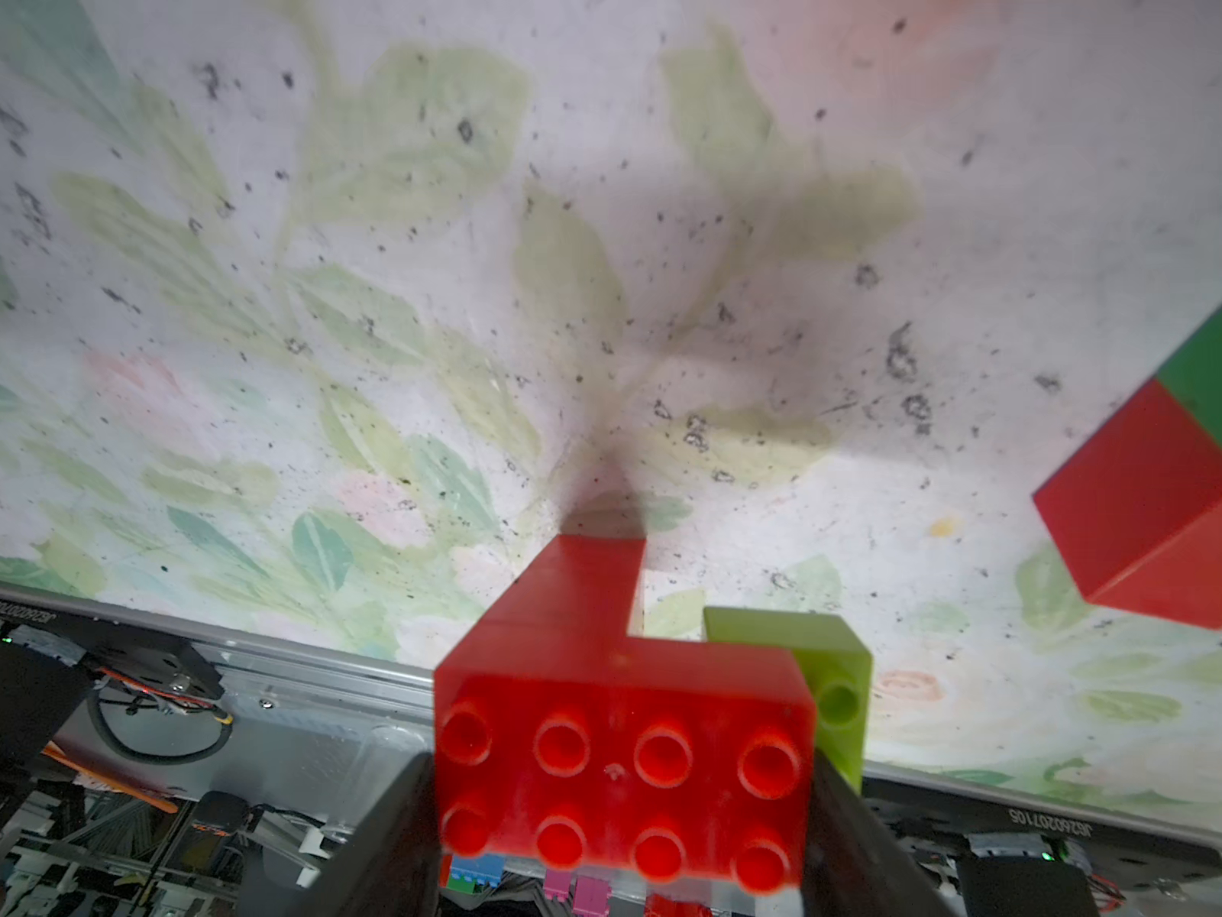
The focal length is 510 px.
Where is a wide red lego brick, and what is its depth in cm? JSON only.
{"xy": [625, 753], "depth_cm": 8.4}
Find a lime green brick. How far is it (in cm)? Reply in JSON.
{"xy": [833, 660], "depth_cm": 10.9}
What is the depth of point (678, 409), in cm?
14.0
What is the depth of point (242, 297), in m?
0.137
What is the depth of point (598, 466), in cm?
15.9
